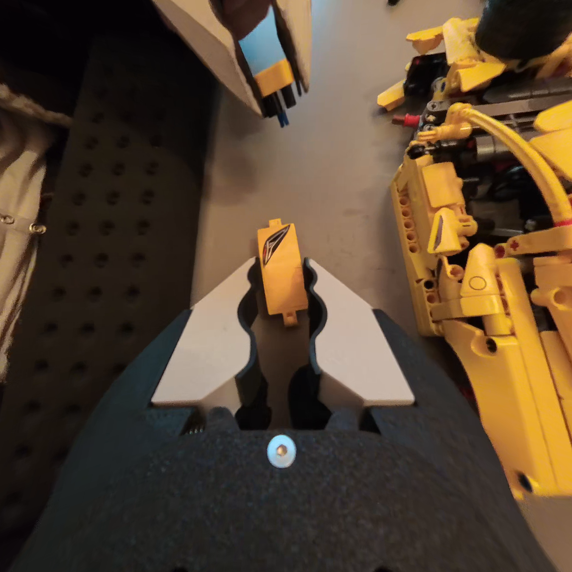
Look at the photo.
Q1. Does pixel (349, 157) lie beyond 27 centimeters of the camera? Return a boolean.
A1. false

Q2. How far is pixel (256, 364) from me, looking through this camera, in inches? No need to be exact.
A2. 3

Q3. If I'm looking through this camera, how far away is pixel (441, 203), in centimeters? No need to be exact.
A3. 12

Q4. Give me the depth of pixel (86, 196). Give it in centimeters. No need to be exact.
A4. 16

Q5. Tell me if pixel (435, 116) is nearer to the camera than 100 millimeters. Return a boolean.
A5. false

